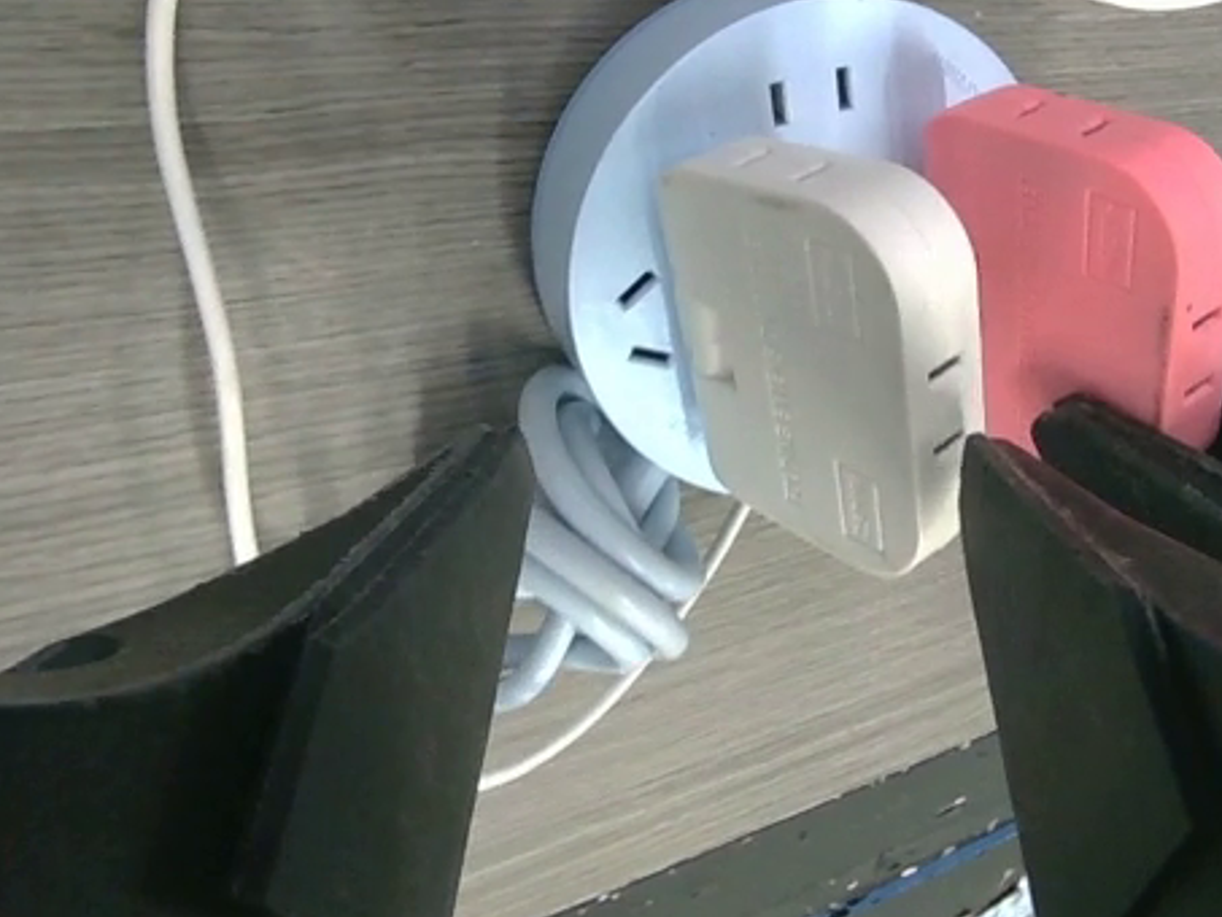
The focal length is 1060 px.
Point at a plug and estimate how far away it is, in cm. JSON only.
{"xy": [824, 268], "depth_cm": 14.9}
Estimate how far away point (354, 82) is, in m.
0.179
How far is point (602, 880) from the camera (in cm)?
30.3
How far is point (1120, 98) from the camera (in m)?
0.275
